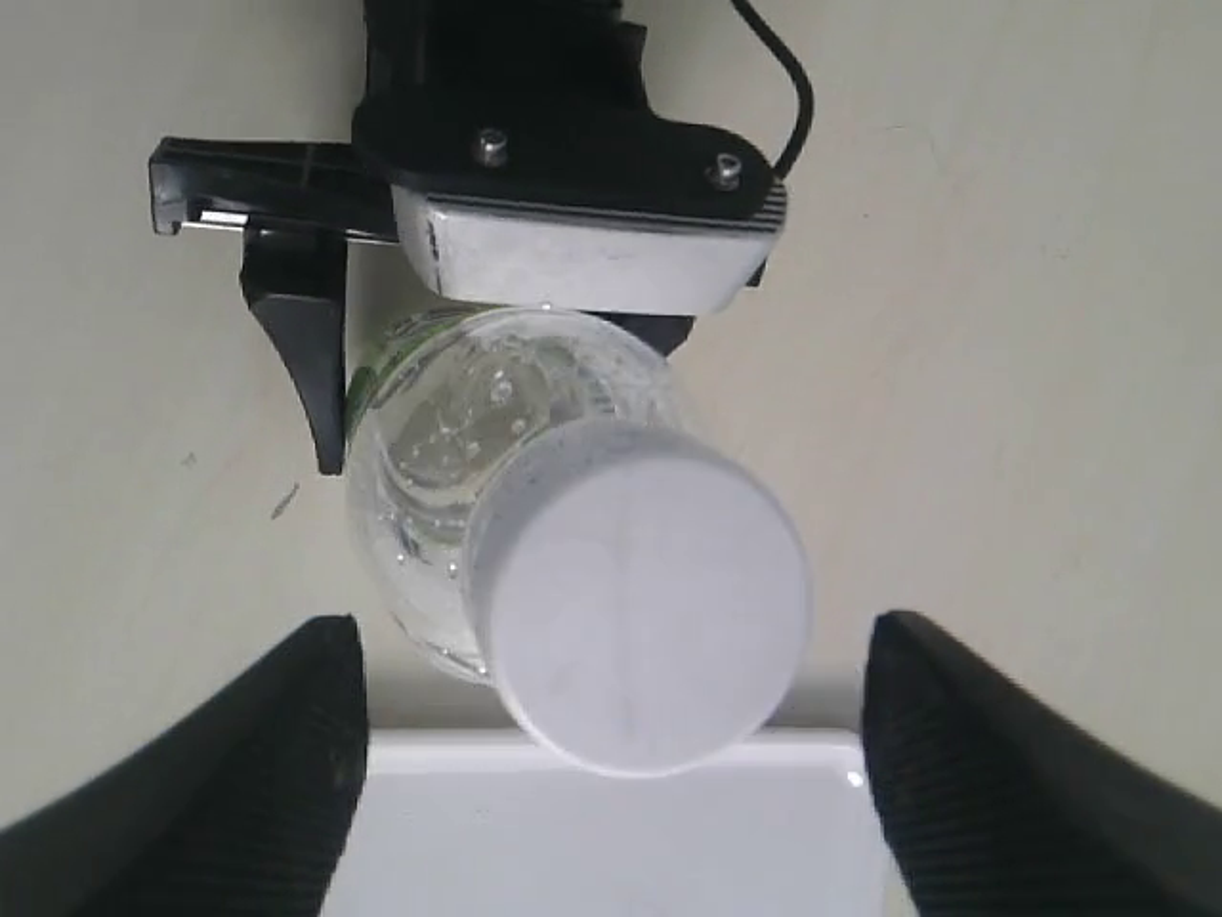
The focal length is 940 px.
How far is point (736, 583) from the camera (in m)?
0.111
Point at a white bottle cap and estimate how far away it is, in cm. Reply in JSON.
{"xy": [638, 577], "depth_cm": 10.8}
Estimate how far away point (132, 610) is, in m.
0.308
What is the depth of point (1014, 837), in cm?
8.2
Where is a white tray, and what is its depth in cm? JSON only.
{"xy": [478, 826], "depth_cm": 34.7}
